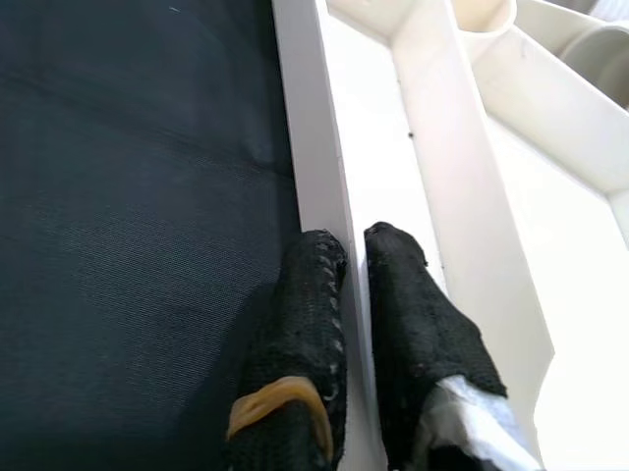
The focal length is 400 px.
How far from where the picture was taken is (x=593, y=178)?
258 millimetres

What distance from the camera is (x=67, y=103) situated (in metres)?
0.118

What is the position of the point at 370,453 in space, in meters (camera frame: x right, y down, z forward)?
(0.009, 0.039, 0.069)

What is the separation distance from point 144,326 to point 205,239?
31 mm

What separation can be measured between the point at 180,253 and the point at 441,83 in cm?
13.3

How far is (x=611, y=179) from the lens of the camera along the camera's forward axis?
263 millimetres

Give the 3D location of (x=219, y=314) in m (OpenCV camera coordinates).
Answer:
(-0.028, 0.024, 0.112)

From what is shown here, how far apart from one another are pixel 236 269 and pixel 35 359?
2.10 inches

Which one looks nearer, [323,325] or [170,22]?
[323,325]

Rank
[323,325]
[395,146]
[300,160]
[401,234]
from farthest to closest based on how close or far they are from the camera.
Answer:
[395,146] > [300,160] > [401,234] > [323,325]

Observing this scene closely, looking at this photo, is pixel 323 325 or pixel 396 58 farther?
pixel 396 58

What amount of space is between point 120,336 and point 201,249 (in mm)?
33

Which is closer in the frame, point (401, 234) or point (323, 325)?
point (323, 325)

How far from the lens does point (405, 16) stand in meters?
0.197

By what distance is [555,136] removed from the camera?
23.6 cm

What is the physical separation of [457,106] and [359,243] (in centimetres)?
10.8

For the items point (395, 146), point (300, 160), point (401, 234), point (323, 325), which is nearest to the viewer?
point (323, 325)

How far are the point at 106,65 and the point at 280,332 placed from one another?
4.68 inches

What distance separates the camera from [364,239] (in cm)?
8.9

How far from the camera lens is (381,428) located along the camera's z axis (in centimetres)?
6.7

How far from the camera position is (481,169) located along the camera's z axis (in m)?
0.153

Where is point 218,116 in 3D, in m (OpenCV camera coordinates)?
(-0.036, -0.042, 0.145)

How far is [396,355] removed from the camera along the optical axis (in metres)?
0.062
